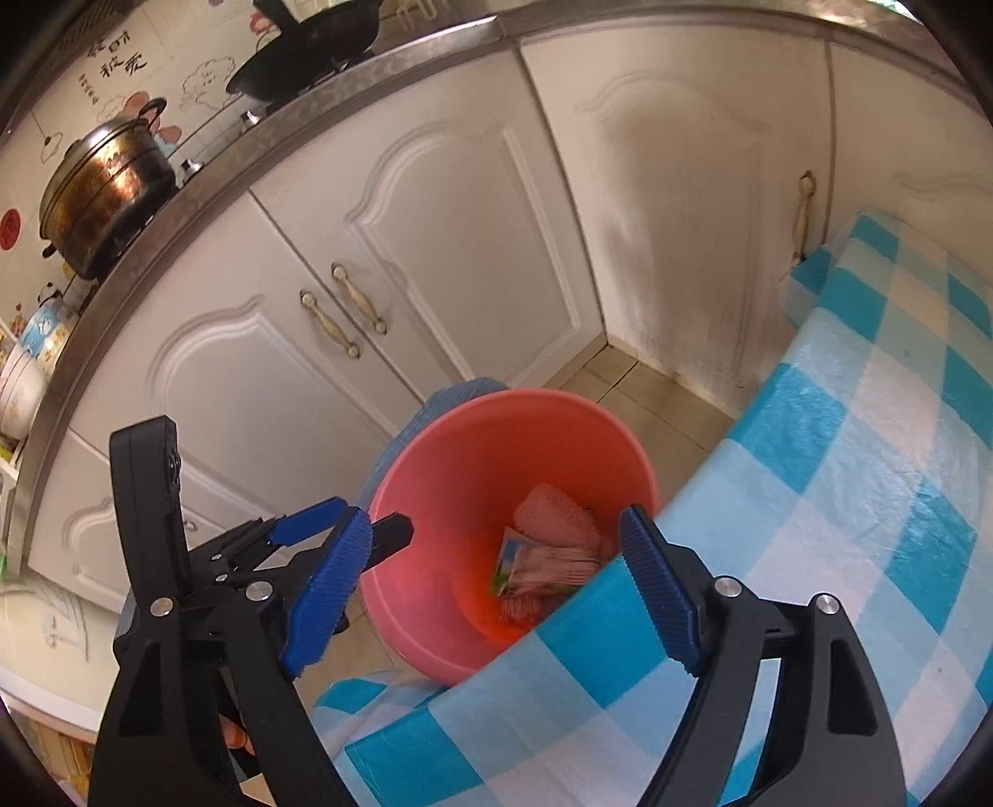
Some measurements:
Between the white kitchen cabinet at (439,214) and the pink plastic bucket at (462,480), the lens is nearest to the pink plastic bucket.
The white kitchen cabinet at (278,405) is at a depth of 0.481 m.
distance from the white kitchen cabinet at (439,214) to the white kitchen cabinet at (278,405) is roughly 0.351 m
